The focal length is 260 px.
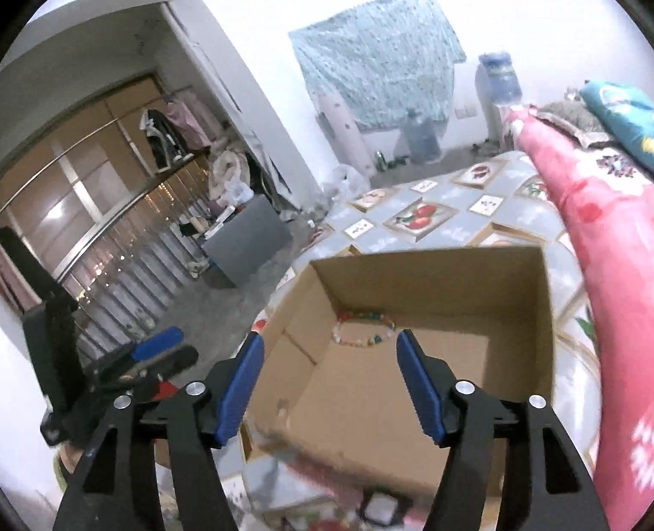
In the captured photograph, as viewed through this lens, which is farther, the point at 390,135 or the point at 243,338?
the point at 390,135

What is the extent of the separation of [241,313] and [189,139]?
179.4 centimetres

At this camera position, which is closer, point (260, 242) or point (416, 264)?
point (416, 264)

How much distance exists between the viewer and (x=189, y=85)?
1.944 m

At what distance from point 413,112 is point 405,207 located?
170.0 cm

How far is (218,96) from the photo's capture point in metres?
1.599

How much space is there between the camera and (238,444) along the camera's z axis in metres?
0.323

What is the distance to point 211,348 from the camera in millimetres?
1392

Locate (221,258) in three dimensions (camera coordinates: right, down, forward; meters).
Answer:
(-0.693, -0.046, 1.627)

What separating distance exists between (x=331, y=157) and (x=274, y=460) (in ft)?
7.315

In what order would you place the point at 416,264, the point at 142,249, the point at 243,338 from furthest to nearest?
the point at 142,249 > the point at 243,338 > the point at 416,264

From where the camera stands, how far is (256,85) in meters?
1.519

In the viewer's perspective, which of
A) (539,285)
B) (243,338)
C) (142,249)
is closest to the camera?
(539,285)

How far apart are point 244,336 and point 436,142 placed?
6.478 ft

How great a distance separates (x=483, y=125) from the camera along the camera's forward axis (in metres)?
1.621

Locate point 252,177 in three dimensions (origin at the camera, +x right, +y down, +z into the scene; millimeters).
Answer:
(-634, -748, 2095)

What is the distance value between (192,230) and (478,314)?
6.960 ft

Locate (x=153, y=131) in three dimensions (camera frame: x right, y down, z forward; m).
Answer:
(-1.605, -1.244, 1.803)

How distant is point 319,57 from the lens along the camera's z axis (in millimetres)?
1682

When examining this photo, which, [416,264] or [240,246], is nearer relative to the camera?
[416,264]

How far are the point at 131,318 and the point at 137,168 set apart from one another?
1.531 metres

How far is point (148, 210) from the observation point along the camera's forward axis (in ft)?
7.002

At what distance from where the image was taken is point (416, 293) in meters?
0.332
